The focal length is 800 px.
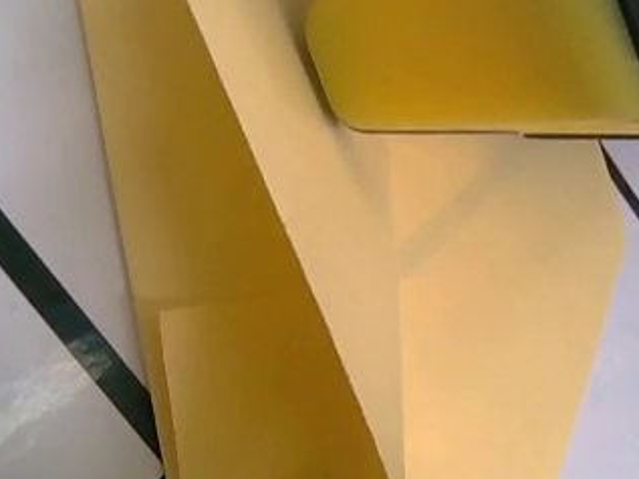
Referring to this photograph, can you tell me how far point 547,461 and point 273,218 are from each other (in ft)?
0.19

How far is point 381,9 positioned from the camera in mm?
86

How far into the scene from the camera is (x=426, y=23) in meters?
0.08

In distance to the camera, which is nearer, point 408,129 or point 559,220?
point 408,129

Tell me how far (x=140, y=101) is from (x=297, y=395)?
0.04 meters

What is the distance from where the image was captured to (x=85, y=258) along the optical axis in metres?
0.09

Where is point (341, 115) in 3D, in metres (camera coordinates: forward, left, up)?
(0.098, -0.003, 0.015)

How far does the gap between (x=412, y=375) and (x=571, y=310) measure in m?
0.04

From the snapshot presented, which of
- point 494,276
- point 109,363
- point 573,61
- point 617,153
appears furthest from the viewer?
point 617,153

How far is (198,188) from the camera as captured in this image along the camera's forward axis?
0.10 meters

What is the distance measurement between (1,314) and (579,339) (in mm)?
91

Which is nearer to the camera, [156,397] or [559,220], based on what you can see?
[156,397]

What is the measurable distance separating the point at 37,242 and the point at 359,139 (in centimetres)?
4.4

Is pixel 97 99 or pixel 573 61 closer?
pixel 573 61

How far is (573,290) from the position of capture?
0.444 feet

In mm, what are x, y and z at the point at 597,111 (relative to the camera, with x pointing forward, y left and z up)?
(72, -26, 12)

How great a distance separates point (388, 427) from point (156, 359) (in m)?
0.03

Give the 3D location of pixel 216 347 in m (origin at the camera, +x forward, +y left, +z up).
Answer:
(0.097, 0.012, -0.013)

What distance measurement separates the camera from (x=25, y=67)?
96mm

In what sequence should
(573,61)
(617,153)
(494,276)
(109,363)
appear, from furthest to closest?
(617,153)
(494,276)
(109,363)
(573,61)

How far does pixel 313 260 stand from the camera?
0.10m

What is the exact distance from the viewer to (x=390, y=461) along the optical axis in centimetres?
10.4

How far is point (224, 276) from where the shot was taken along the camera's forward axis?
3.95 inches
